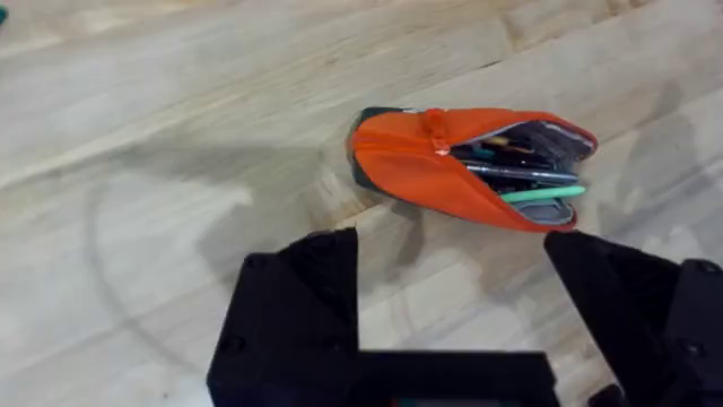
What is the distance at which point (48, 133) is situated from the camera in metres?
0.334

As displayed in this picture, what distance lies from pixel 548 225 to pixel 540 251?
0.390ft

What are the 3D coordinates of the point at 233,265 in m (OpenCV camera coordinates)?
(-0.114, 0.052, 0.376)

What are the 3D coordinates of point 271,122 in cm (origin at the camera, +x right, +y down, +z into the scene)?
(-8.1, -7.9, 38.3)

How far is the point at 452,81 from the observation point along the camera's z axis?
0.434m

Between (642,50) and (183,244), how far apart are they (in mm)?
569

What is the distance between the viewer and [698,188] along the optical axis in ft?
1.759

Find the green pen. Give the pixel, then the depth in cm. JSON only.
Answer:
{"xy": [545, 196], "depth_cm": 40.9}

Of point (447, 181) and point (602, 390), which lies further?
point (602, 390)

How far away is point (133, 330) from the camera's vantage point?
354 mm

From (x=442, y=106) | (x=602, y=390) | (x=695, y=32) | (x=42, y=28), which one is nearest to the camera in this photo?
(x=42, y=28)

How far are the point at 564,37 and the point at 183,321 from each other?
502 millimetres

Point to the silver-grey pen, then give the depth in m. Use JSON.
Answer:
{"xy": [522, 174], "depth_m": 0.400}

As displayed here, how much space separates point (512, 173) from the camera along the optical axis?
39.8cm

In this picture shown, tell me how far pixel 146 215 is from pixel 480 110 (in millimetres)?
304

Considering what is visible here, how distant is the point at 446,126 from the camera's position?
0.335 meters

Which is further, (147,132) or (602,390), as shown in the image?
(602,390)

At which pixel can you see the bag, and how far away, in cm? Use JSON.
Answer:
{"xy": [412, 170], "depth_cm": 34.7}

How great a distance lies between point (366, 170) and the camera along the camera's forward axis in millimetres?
370

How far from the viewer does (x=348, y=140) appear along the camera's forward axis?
15.90 inches
